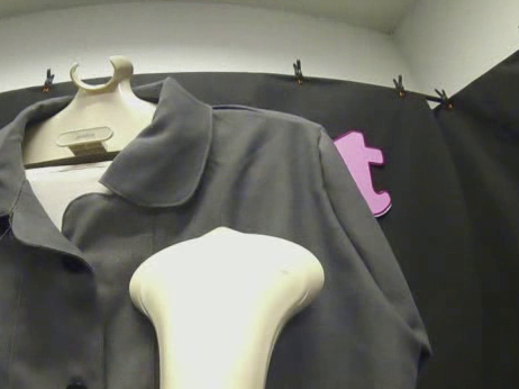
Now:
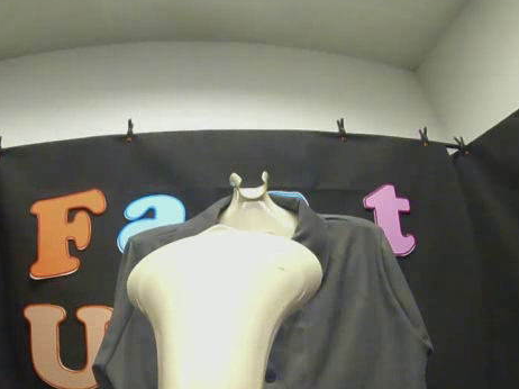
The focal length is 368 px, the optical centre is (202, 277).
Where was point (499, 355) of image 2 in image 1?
[496, 343]
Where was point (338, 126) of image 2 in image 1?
[294, 69]
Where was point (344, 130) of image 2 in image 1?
[301, 73]
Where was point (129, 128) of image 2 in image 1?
[48, 79]
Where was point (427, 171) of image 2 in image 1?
[403, 122]
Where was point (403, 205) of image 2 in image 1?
[375, 156]
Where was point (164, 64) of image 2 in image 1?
[112, 24]
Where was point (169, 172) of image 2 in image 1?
hidden
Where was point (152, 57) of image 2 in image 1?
[100, 18]
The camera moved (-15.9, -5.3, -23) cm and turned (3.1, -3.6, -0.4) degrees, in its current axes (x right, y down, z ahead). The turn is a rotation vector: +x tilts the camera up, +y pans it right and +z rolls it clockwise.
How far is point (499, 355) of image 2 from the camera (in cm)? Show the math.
Match in image 1: (496, 343)
Lens distortion: too large to triangulate
Depth by eye ≈ 91.5 cm
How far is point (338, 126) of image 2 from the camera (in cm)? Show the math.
Match in image 1: (294, 69)
Lens distortion: too large to triangulate
Depth by eye ≈ 122.4 cm
